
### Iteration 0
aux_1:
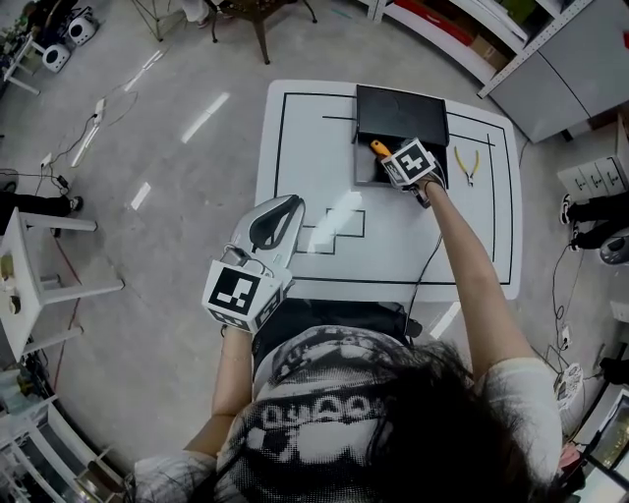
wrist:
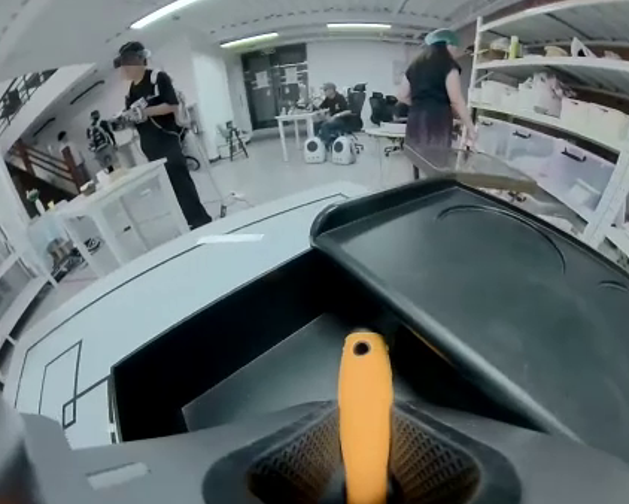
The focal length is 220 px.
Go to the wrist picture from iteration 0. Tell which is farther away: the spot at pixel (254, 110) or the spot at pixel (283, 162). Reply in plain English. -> The farther one is the spot at pixel (254, 110).

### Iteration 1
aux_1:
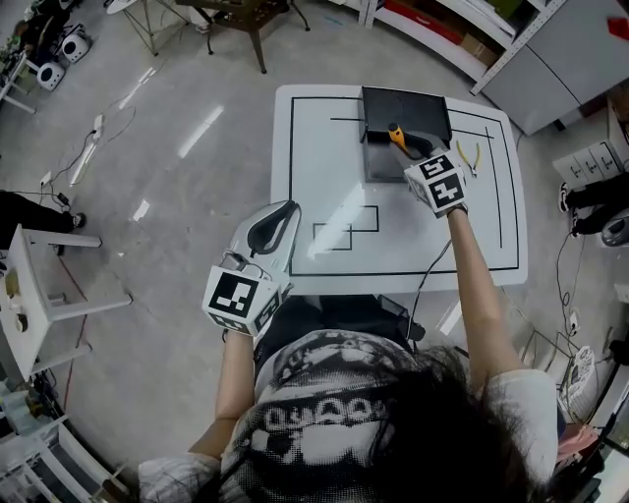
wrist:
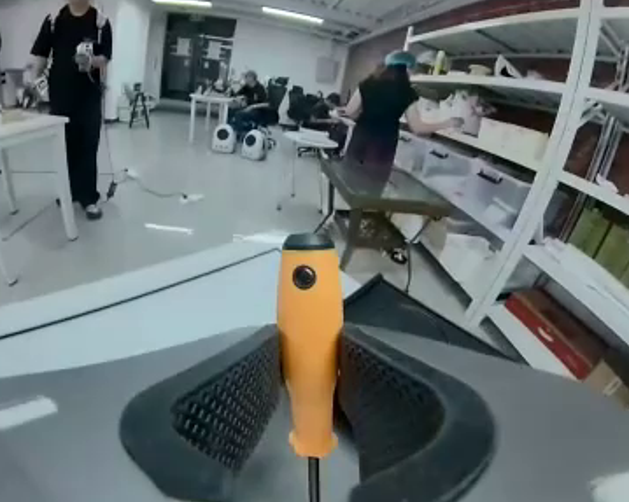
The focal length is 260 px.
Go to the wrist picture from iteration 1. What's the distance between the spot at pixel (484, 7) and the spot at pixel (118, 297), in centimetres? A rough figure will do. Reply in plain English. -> About 367 cm.
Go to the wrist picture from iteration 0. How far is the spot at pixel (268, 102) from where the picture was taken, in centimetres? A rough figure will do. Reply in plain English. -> Roughly 622 cm from the viewpoint.

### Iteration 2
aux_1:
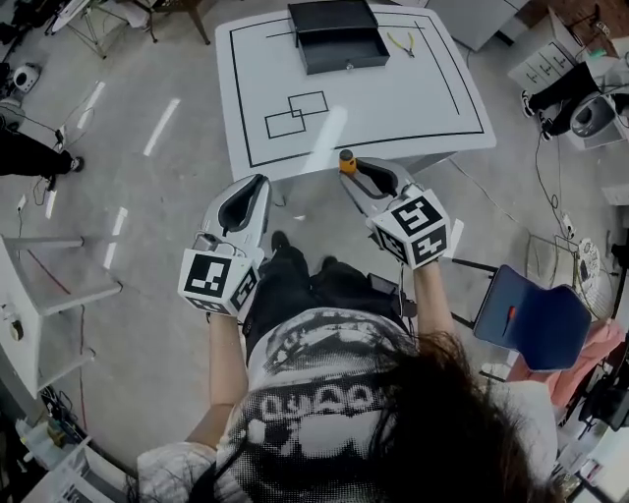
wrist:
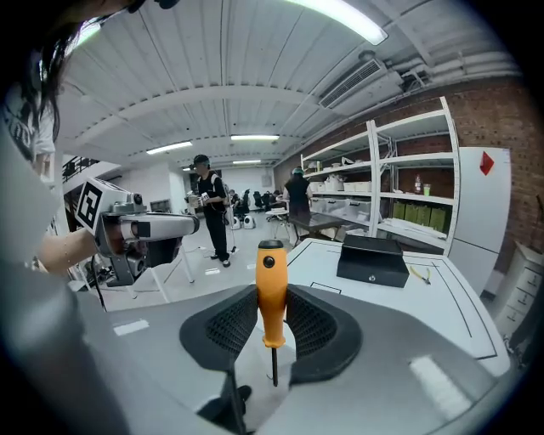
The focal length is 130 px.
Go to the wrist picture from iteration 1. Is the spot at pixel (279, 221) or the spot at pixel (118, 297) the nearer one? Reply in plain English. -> It looks like the spot at pixel (118, 297) is nearer.
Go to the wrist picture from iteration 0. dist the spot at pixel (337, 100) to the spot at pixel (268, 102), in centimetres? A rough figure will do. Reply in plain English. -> That's roughly 339 cm.
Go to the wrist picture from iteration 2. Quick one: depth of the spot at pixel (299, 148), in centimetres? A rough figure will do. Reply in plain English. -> Around 423 cm.
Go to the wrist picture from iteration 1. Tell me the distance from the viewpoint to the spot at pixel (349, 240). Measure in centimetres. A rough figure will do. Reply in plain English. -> Approximately 146 cm.
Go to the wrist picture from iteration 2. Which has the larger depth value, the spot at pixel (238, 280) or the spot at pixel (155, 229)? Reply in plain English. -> The spot at pixel (238, 280) is further away.
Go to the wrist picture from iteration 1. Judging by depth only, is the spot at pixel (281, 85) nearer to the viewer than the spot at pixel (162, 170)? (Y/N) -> N
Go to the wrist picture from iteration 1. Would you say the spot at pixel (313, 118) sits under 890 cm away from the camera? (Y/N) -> Y
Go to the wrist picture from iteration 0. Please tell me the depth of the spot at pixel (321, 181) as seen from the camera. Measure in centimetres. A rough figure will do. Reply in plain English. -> 296 cm or so.
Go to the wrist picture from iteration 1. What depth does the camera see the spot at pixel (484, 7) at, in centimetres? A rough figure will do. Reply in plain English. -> I'd say 180 cm.
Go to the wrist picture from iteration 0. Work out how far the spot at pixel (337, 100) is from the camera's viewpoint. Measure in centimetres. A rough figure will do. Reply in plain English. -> Roughly 379 cm.
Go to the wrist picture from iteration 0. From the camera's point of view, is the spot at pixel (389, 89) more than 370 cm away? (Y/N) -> Y
